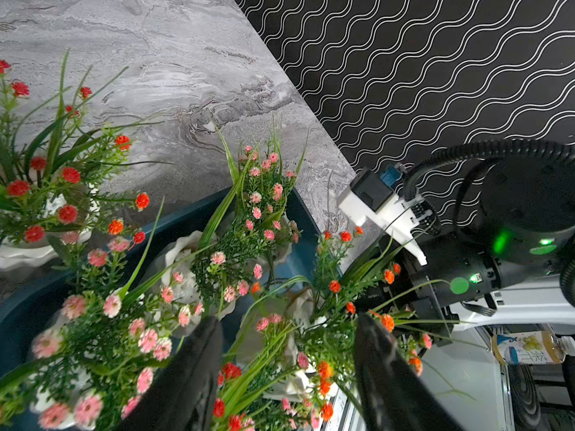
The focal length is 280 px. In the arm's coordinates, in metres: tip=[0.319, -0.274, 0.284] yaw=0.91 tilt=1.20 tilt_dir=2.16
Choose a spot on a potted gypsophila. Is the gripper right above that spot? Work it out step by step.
Potted gypsophila: at (28, 196)
Spot straight below the gripper: (173, 357)
Offset right in the picture ≈ -0.098 m
Offset up in the picture ≈ 0.073 m
Picture right, in the arm's axes = (cos(yaw), sin(yaw)) = (cos(0.91), sin(0.91)) = (0.614, 0.790)
Picture up, in the arm's axes = (-sin(yaw), cos(yaw)) = (-0.790, 0.614)
Move = offset right · picture right + offset up · picture up = -0.098 · (0.614, 0.790) + 0.073 · (-0.790, 0.614) = (-0.118, -0.033) m
Target = tip + move = (0.319, -0.274) + (-0.118, -0.033) = (0.201, -0.307) m
Length of the move = √((-0.118)² + (-0.033)²) = 0.123 m
Lined up (within 0.02 m)? 0.123 ≥ 0.02, so no
